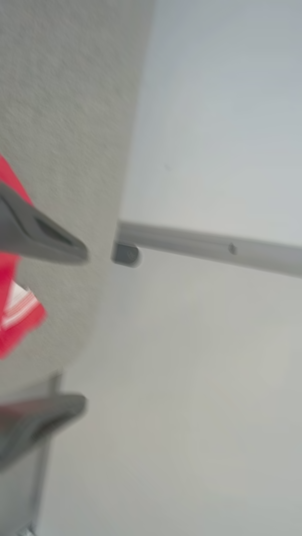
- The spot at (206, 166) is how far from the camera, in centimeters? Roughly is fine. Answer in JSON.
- {"result_cm": 58}
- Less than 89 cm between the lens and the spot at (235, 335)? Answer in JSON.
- {"result": true}
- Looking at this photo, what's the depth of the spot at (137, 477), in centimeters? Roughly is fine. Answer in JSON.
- {"result_cm": 67}
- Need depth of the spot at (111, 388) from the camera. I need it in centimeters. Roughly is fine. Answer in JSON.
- {"result_cm": 75}
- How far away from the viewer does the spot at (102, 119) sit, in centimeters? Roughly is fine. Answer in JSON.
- {"result_cm": 37}
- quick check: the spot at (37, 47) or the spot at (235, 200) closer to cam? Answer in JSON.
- {"result": "spot at (37, 47)"}
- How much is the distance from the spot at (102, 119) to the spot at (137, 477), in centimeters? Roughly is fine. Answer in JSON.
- {"result_cm": 69}
